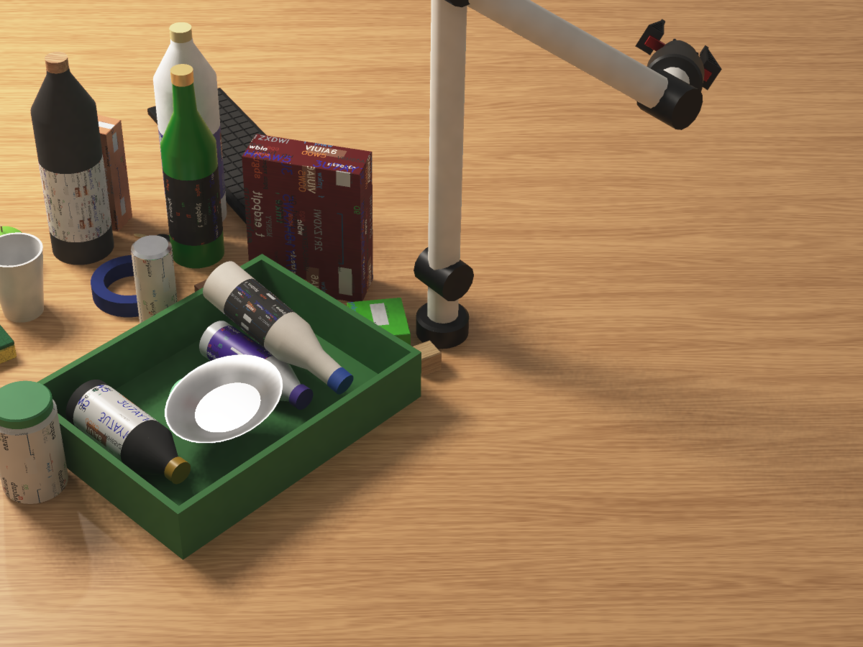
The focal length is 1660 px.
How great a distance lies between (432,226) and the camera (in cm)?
211.9

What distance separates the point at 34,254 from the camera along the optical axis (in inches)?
88.45

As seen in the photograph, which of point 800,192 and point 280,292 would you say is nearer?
point 280,292

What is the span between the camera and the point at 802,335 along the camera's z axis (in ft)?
7.409

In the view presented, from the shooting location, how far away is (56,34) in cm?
287.3

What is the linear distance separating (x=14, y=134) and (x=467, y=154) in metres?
0.719

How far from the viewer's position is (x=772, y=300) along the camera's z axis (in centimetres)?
231.8

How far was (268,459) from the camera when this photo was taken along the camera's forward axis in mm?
1955

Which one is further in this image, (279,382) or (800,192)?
(800,192)

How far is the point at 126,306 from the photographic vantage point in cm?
225.4

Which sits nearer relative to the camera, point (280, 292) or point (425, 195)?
point (280, 292)

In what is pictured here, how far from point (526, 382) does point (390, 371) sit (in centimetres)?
20.4

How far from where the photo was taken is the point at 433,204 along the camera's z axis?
2098 millimetres

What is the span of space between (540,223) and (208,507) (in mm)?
777

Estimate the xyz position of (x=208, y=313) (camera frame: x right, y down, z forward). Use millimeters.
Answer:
(-299, -14, 2215)

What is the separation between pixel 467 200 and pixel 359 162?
347 millimetres

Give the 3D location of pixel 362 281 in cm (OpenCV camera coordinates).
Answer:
(-9.5, -5.8, 227.7)
